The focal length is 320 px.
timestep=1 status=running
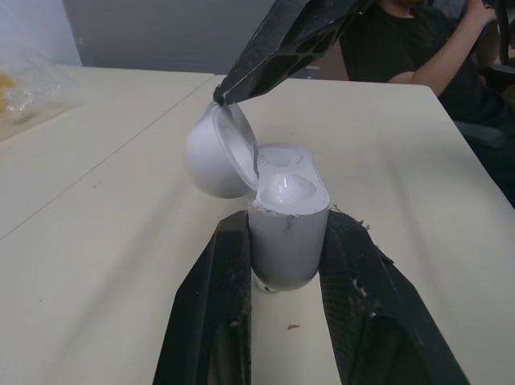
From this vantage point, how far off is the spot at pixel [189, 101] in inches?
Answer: 18.7 inches
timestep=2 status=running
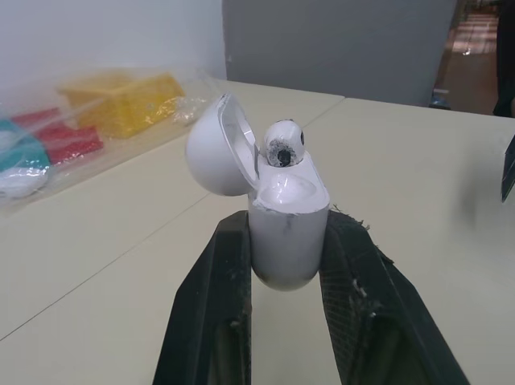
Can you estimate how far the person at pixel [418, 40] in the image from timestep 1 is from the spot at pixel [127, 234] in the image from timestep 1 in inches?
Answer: 40.2 inches
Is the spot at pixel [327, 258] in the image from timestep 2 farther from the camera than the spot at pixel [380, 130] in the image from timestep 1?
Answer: No
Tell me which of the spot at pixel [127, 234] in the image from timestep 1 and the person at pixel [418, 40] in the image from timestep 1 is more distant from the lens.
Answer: The person at pixel [418, 40] in the image from timestep 1
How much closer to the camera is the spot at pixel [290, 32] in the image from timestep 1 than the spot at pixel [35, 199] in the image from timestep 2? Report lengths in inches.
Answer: 11.3 inches
